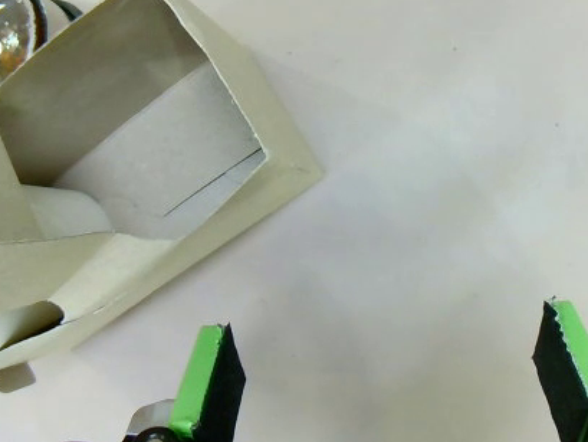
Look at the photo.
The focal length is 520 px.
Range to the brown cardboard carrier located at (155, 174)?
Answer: About 271 millimeters
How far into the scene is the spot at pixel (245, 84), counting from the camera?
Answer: About 197 millimeters
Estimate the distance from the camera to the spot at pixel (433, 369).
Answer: About 232 millimeters
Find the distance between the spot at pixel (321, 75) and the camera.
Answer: About 249 millimeters
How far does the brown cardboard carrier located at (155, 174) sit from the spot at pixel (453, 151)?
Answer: About 153 millimeters
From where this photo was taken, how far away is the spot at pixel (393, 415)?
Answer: About 236 millimeters
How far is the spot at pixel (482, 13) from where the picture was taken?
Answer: About 229 millimeters
